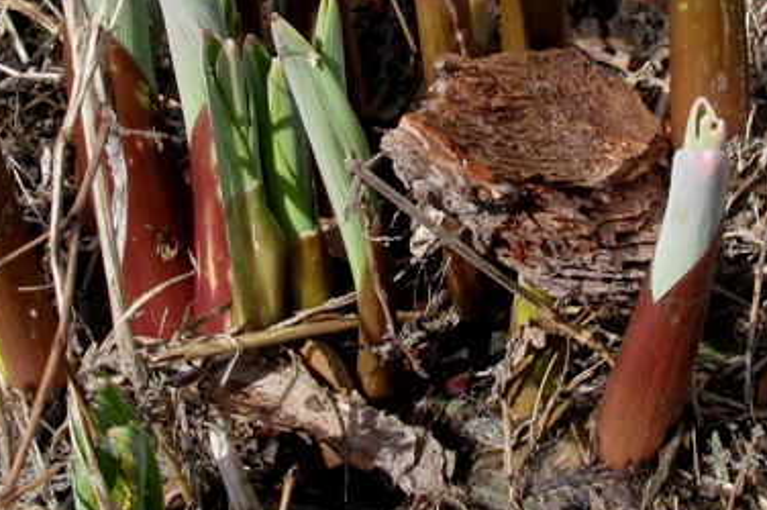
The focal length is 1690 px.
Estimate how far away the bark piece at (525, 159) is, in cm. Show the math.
Edges: (381, 148), (670, 148)
Physical span ≈ 7.4 cm
Span in pixels = 670 - 381 = 289 px
Depth = focal length × physical span / span in pixels = 1690 × 7.4 / 289 = 43.3 cm
